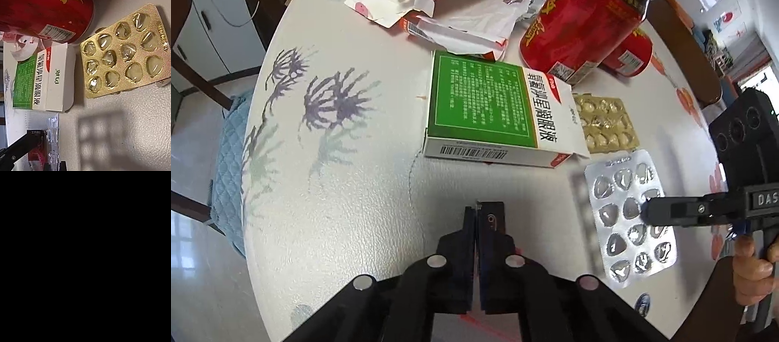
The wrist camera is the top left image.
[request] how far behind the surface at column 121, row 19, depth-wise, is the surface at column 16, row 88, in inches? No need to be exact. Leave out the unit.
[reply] 4
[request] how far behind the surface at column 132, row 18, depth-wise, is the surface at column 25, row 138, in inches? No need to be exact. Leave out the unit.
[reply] 3
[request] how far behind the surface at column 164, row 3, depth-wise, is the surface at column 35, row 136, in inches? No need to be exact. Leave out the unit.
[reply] 4
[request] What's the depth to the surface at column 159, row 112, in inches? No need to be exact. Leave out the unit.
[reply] 4
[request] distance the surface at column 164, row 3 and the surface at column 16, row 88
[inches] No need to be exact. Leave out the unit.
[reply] 8
